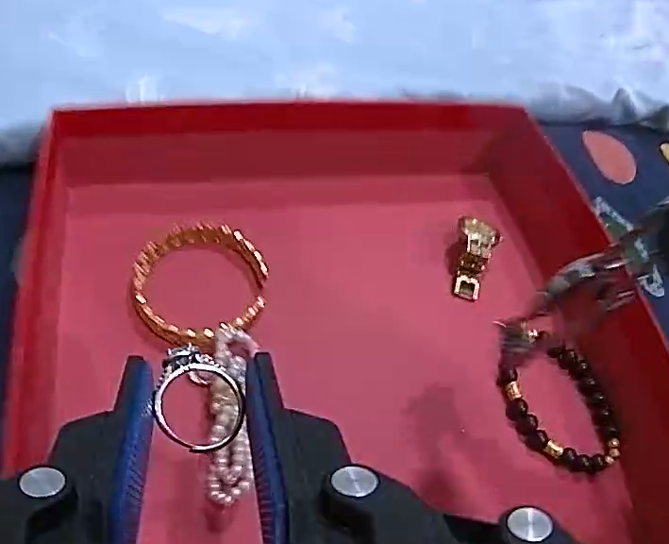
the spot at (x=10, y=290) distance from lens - 9 in
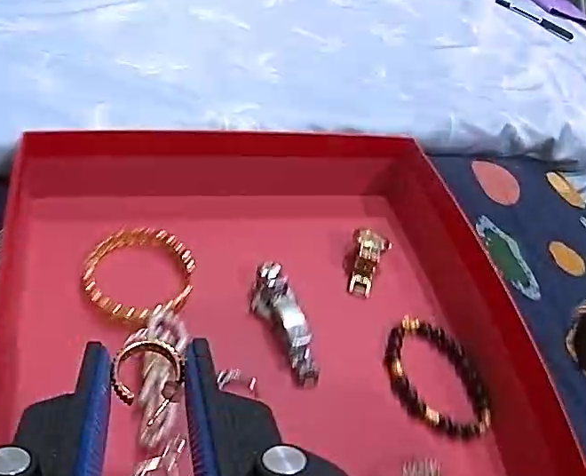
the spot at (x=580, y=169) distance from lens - 20 in
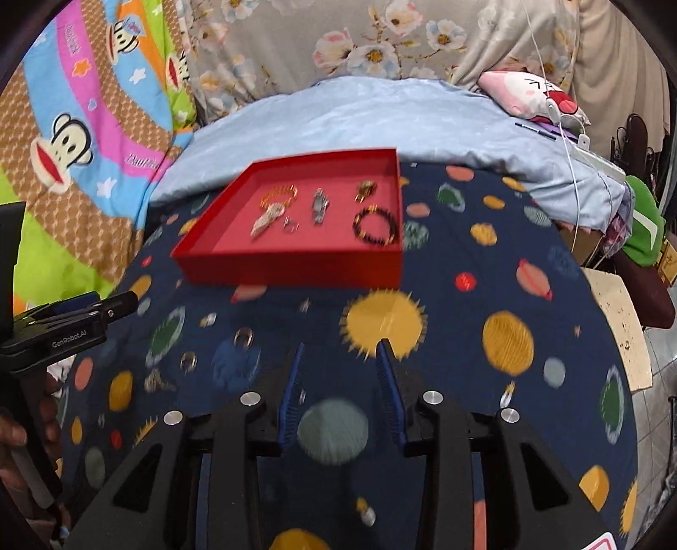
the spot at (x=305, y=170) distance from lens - 16 in
